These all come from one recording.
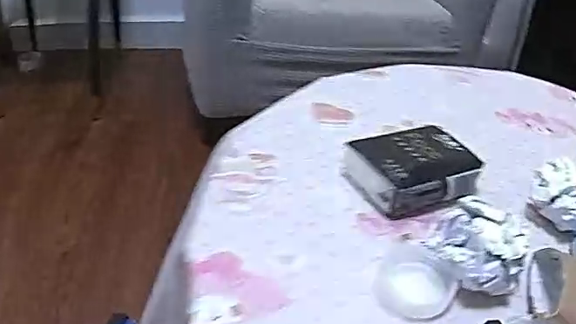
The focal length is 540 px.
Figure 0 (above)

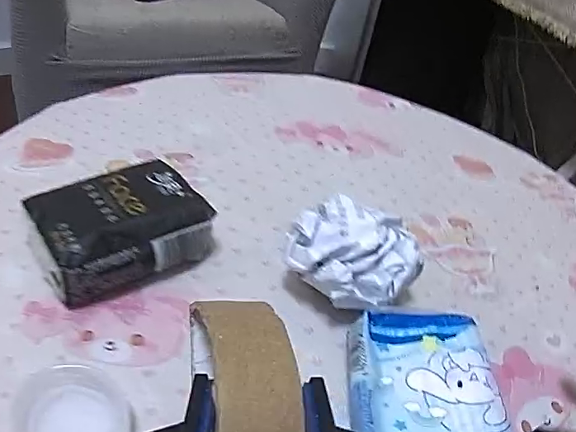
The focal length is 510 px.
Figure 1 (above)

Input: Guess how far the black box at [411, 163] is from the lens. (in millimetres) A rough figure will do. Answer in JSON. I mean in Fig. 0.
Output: {"value_mm": 303}
